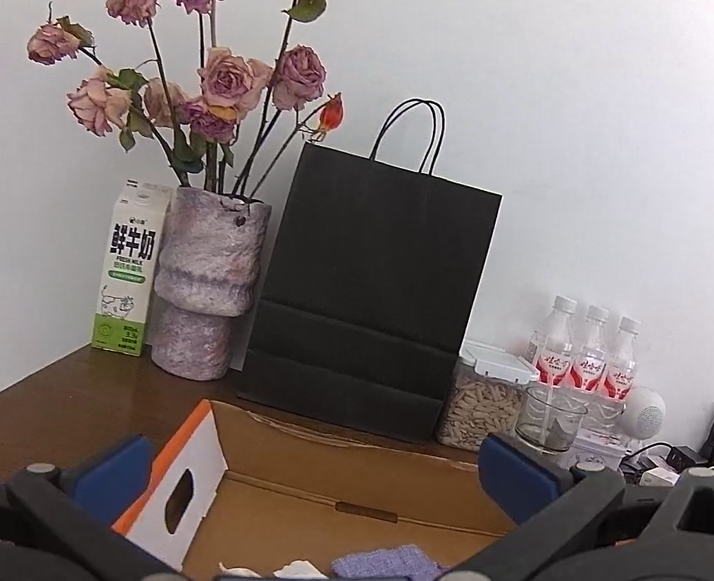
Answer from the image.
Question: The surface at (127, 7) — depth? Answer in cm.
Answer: Roughly 48.5 centimeters.

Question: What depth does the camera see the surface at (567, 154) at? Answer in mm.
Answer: Roughly 707 millimeters.

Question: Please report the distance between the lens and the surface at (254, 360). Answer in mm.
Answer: The camera is 626 millimeters from the surface at (254, 360).

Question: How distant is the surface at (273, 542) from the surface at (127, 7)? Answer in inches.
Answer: ~22.6 inches

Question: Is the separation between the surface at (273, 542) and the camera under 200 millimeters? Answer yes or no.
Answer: no

